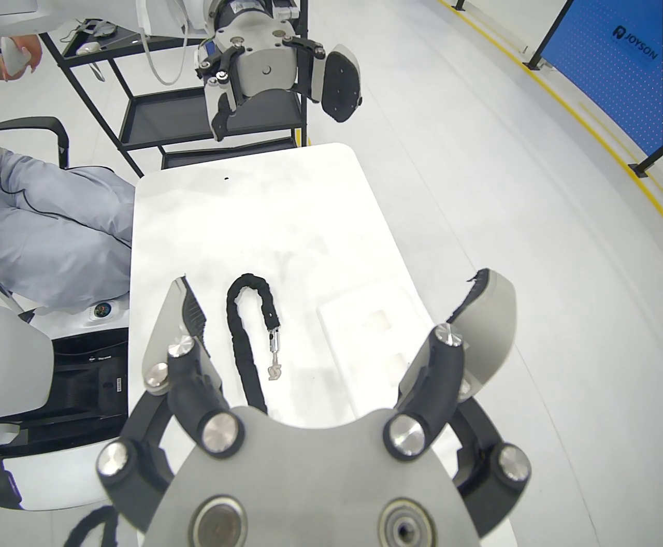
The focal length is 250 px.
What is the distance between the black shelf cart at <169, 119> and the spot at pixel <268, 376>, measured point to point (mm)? 1202 millimetres.
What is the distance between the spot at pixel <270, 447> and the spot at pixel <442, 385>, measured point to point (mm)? 49 millimetres.
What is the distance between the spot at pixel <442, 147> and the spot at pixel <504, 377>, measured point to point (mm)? 1386 millimetres.
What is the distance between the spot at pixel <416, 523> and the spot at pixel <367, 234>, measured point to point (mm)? 569 millimetres.
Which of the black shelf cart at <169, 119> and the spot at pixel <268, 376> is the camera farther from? The black shelf cart at <169, 119>.
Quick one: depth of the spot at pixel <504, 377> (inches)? 40.3 inches.
